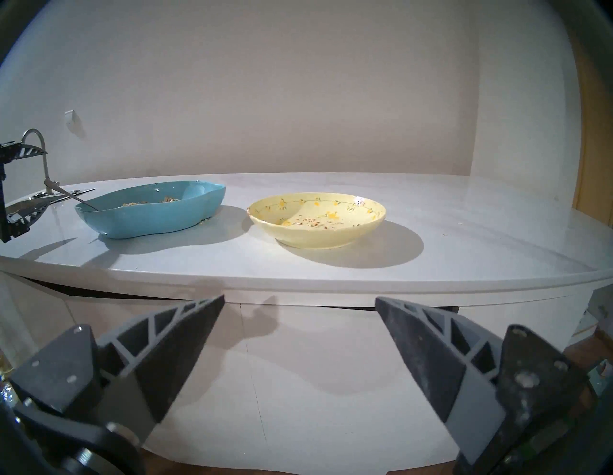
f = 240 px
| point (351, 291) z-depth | 9 inches |
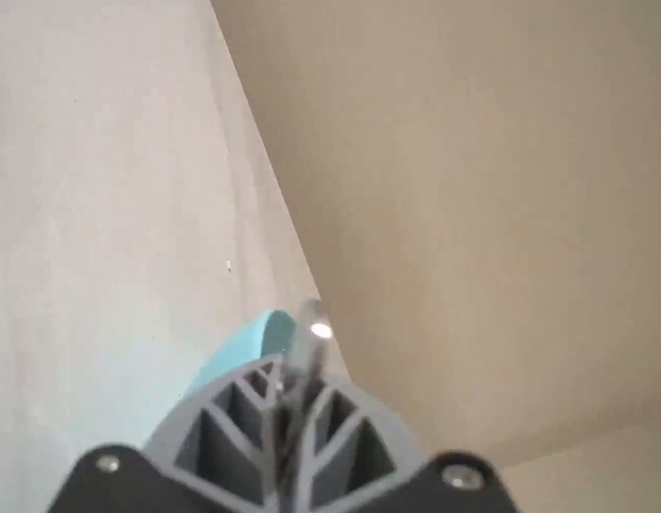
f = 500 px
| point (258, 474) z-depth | 3 inches |
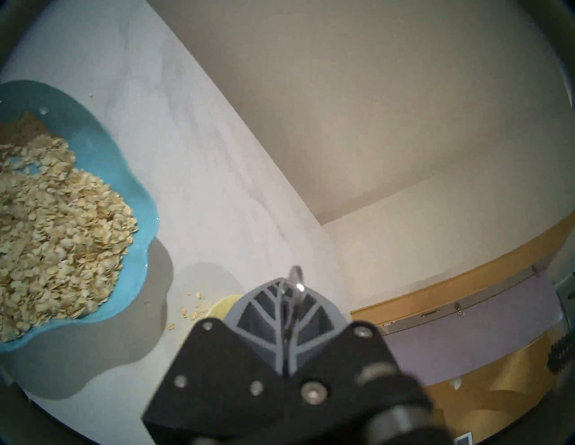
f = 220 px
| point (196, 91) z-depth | 21 inches |
